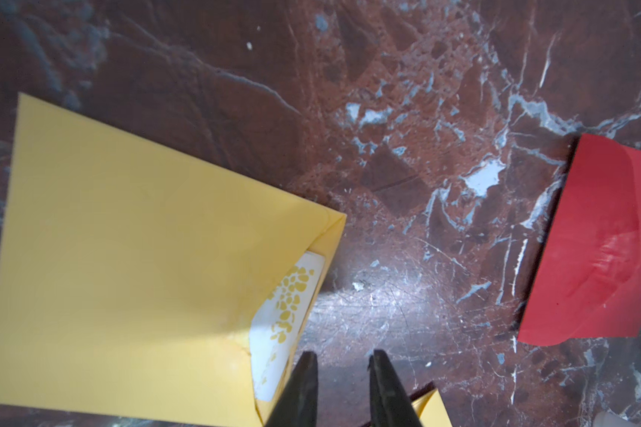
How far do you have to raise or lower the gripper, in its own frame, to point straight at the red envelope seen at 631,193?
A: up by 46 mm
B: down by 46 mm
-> A
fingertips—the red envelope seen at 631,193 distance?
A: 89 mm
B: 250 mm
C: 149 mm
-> C
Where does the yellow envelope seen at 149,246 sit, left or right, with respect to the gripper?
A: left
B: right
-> A
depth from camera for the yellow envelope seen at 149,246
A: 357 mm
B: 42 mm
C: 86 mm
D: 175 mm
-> C
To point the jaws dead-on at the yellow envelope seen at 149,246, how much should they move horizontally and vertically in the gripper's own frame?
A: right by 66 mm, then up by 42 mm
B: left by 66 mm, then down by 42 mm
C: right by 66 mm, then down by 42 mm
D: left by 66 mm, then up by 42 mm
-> D
